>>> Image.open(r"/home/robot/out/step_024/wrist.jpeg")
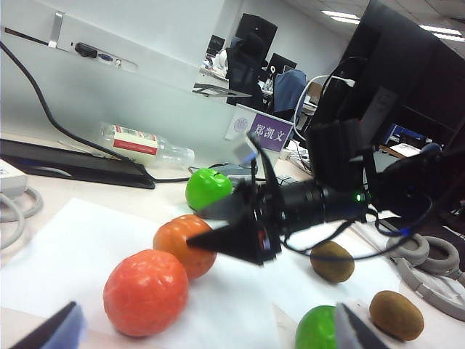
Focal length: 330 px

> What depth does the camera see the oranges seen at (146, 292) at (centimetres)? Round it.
about 29 centimeters
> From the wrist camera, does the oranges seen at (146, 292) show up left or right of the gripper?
left
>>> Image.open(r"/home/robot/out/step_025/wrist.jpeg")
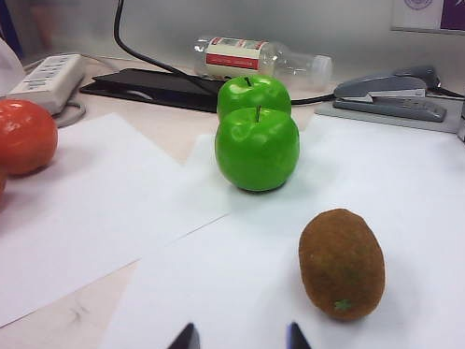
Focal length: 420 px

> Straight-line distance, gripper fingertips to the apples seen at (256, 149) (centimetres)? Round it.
about 27 centimeters
